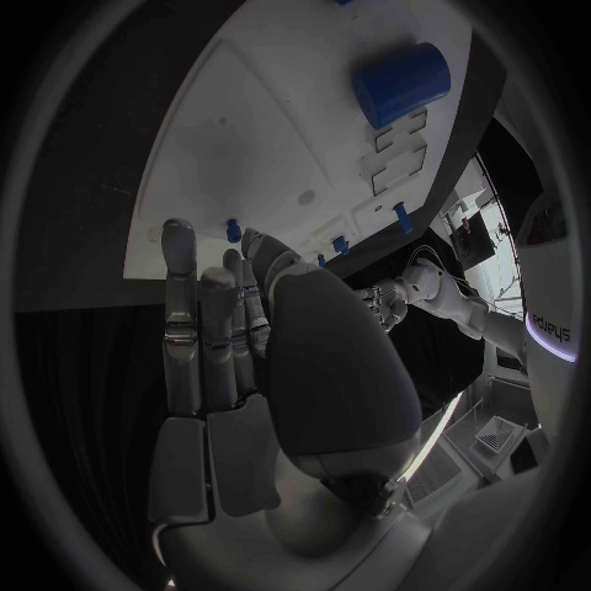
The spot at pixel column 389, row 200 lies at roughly 21.2 centimeters from the camera.
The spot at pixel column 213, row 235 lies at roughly 13.8 centimeters from the camera.
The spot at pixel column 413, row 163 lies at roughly 12.5 centimeters from the camera.
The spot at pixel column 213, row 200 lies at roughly 10.5 centimeters from the camera.
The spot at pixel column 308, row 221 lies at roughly 20.1 centimeters from the camera.
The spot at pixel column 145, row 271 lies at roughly 15.0 centimeters from the camera.
